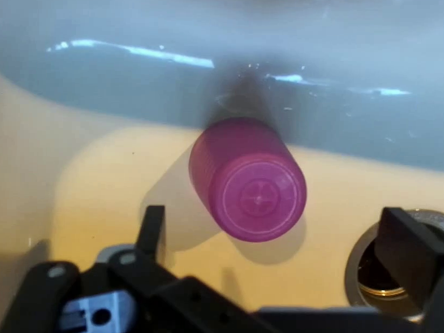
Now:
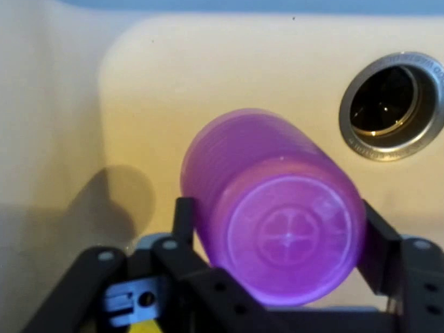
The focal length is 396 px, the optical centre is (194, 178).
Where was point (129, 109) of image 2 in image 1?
[90, 227]
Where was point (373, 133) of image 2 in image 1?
[381, 292]
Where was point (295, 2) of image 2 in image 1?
[306, 135]
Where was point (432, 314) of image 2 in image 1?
on the gripper
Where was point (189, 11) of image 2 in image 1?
[182, 126]
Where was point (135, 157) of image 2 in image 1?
hidden
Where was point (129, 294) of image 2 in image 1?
on the gripper
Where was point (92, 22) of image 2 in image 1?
[63, 121]
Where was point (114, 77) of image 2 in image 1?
[78, 187]
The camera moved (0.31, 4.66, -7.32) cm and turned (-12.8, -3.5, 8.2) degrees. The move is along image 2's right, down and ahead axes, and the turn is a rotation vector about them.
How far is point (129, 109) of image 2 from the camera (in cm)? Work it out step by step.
Same point in image 1: (90, 227)
Lens distortion: small
Without the rotation = (90, 227) rotated by (12.8, 3.5, -8.2) degrees = (118, 151)
Parallax in y = 151 - 109 = 42 px
Pixels from centre = 151 - 178 = -27 px
Depth = (focal length · move down - pixels from centre · move ahead) / parallax = (396 · 4.66 - (-27) · (-7.32)) / 42 = (1845.36 - 197.64) / 42 = 1647.72 / 42 = 39.2 cm
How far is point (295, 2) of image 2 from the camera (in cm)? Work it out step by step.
Same point in image 1: (306, 135)
Lens distortion: small
Without the rotation = (306, 135) rotated by (12.8, 3.5, -8.2) degrees = (325, 21)
Parallax in x = 325 - 295 = 30 px
Pixels from centre = 325 - 194 = 131 px
Depth = (focal length · move right - pixels from centre · move ahead) / parallax = (396 · 0.31 - 131 · (-7.32)) / 30 = (122.76 - (-958.92)) / 30 = 1081.68 / 30 = 36.1 cm
